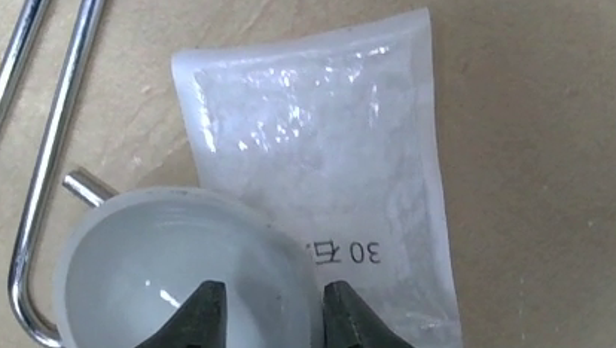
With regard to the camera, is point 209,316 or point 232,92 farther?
point 232,92

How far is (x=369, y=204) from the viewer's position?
153 mm

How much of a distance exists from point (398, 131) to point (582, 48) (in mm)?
43

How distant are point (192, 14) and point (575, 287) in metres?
0.111

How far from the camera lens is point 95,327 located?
159mm

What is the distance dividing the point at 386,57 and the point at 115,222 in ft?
0.243

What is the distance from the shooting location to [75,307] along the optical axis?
159mm

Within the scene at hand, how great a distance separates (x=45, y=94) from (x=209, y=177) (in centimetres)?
4.5

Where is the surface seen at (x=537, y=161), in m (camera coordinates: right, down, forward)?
(0.052, -0.003, 0.150)

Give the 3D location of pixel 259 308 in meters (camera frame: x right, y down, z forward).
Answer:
(-0.012, 0.032, 0.150)

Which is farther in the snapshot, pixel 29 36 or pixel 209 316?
pixel 29 36

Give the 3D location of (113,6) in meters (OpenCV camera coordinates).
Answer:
(-0.046, -0.039, 0.151)

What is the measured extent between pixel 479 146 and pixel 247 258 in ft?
0.195

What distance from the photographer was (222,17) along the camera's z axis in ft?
0.491

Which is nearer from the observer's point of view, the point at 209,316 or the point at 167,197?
the point at 209,316

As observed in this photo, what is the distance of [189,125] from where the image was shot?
0.154 m

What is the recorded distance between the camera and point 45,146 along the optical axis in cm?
16.0

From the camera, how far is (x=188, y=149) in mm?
157

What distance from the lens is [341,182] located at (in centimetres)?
15.3

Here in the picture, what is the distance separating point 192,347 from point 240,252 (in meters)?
0.053

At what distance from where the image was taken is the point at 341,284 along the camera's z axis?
13.8cm
